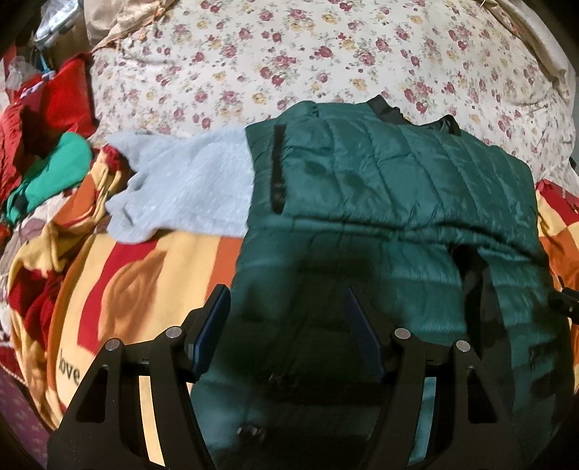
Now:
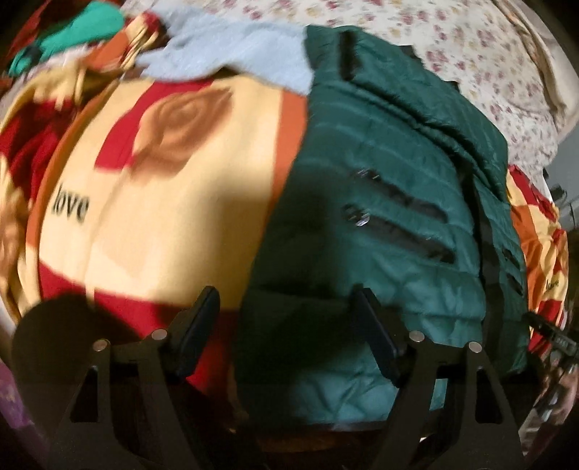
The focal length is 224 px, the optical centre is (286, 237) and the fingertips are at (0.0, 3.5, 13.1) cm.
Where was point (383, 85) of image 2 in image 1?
[322, 208]
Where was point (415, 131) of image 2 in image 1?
[394, 242]
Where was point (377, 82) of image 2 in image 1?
[313, 206]
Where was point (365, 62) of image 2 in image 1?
[290, 183]
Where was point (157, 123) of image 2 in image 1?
[112, 305]
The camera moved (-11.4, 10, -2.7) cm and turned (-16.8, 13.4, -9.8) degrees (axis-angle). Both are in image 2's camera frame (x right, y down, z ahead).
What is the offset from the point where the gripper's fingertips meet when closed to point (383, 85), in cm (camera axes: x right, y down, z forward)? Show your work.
In image 1: (322, 208)
Lens distortion: too large to triangulate
Depth ≈ 19.9 cm
Right of the camera ≈ 11.3 cm
Down from the camera ≈ -17.7 cm
Offset = (right, down, depth) − fingertips = (11.3, -17.7, 19.9) − (0.0, 3.5, 13.1) = (11.3, -21.2, 6.8) cm
Between the fingers? no
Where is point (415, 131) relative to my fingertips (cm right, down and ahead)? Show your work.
In image 1: (394, 242)
Lens distortion: too large to triangulate
Depth ≈ 23.3 cm
Right of the camera ≈ 16.9 cm
Down from the camera ≈ -13.8 cm
Offset = (right, down, depth) − fingertips = (16.9, -13.8, 23.3) − (0.0, 3.5, 13.1) = (16.9, -17.3, 10.2) cm
Between the fingers? no
